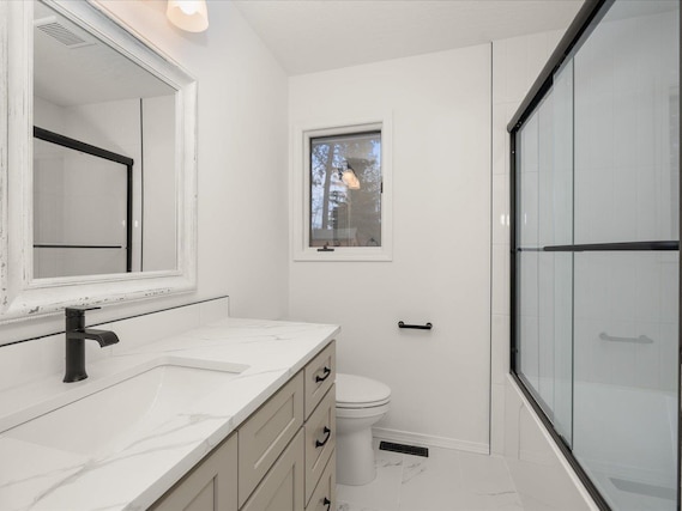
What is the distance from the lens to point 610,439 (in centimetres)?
113

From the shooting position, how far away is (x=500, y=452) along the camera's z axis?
205 centimetres

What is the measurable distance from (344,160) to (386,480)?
195 centimetres

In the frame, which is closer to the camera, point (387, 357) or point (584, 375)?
point (584, 375)

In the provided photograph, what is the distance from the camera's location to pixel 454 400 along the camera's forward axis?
2120mm

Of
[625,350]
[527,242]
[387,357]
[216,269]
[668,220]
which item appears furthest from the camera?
[387,357]

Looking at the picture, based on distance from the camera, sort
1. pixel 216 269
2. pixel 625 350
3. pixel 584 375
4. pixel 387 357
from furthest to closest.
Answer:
1. pixel 387 357
2. pixel 216 269
3. pixel 584 375
4. pixel 625 350

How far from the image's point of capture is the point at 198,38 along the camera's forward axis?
1.41m

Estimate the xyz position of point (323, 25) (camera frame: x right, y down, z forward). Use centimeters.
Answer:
(-10, -126, 187)

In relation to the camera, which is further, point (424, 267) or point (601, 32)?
point (424, 267)

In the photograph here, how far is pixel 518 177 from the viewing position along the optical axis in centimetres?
198

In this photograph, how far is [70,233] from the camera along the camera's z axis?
2.96ft

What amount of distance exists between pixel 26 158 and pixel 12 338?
42 cm

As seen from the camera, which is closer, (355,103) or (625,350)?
(625,350)

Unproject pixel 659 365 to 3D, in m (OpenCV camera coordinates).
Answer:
(0.82, 0.29, 0.93)

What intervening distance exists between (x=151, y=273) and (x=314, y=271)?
4.16ft

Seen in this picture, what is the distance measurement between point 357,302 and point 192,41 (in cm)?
165

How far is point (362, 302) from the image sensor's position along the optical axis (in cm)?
226

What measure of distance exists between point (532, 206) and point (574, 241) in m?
0.51

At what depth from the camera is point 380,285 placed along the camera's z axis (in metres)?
2.23

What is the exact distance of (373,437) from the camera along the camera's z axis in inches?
87.1

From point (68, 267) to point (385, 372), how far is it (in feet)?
5.99

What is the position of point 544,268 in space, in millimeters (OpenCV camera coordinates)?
(936, 62, 1629)
